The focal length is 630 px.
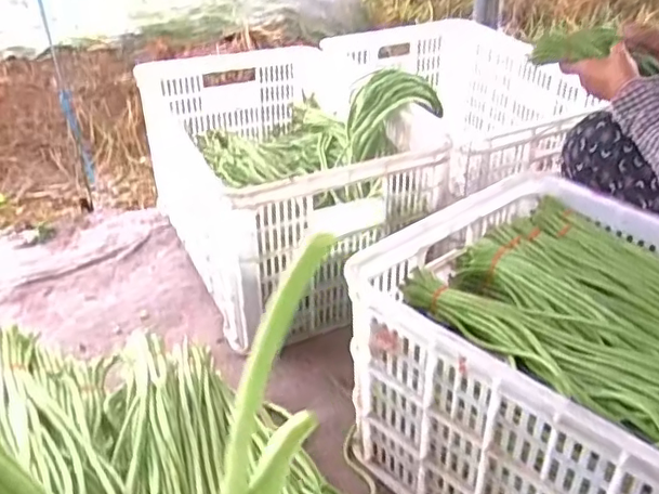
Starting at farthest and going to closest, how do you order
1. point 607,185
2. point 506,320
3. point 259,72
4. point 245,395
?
point 259,72 → point 607,185 → point 506,320 → point 245,395

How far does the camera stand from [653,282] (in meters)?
0.818

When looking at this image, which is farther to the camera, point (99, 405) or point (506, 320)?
point (99, 405)

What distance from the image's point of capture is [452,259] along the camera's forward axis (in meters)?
0.851

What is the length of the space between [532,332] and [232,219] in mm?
462

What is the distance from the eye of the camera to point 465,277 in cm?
83.8

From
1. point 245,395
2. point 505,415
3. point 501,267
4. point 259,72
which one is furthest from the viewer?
point 259,72

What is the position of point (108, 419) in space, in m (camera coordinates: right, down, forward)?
(-0.282, 0.221, 0.816)

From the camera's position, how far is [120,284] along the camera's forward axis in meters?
1.269

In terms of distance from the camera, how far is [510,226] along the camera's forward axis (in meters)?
0.893

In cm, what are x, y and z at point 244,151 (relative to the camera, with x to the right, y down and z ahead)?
(-17.0, -19.1, 126.5)

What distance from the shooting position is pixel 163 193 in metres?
1.363

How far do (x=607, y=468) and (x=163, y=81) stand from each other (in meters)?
1.106

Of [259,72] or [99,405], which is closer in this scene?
[99,405]

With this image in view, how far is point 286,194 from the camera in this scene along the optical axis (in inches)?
36.48

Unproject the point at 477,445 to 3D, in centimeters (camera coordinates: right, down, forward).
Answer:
(16.5, 22.1, 69.1)

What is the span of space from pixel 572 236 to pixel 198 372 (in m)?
0.559

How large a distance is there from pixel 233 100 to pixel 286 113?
0.430ft

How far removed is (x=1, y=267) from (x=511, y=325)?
1.086 m

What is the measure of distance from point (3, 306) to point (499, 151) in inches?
37.77

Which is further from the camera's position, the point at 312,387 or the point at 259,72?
the point at 259,72

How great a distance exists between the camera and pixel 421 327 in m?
0.685

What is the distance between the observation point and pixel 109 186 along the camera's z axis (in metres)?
2.680
